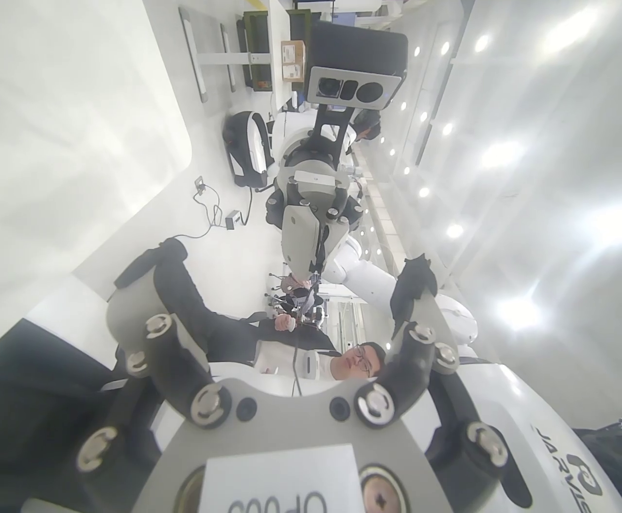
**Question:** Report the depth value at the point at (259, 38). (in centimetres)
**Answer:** About 225.3 cm from the camera.

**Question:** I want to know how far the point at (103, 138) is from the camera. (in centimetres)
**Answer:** Estimated at 29.3 cm.

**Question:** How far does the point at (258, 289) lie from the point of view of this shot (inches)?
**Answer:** About 130.2 in from the camera.

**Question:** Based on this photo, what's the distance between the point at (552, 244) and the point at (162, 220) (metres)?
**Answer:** Somewhere around 4.767 m.

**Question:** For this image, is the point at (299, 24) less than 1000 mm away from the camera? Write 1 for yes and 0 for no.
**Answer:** 0

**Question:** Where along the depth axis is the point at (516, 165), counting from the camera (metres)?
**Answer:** It's about 3.407 m away.

